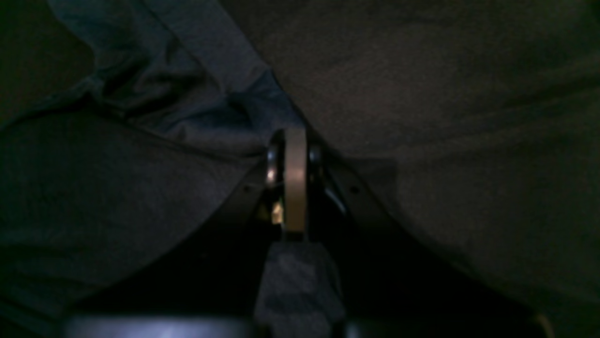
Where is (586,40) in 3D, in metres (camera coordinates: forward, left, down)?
(0.172, -0.197, -0.089)

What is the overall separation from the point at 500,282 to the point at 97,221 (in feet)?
1.038

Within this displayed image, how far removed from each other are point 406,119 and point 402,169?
0.037m

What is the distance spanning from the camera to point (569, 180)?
0.610ft

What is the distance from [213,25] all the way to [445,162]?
190 millimetres

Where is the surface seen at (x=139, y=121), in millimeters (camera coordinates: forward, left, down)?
(181, 114, -34)

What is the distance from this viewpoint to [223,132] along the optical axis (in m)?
0.172

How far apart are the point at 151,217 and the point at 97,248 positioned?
5.1 centimetres

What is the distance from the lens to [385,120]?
7.52 inches

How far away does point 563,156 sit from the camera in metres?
0.184

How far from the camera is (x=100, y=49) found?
0.580 feet

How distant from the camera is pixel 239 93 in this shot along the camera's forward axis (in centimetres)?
16.6

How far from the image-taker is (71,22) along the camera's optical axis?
0.576 ft

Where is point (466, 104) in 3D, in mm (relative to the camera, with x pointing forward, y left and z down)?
(184, -119, -46)

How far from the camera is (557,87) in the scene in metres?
0.178

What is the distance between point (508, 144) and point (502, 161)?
13 millimetres

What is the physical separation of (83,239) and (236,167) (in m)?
0.133

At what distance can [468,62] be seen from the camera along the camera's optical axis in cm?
18.0
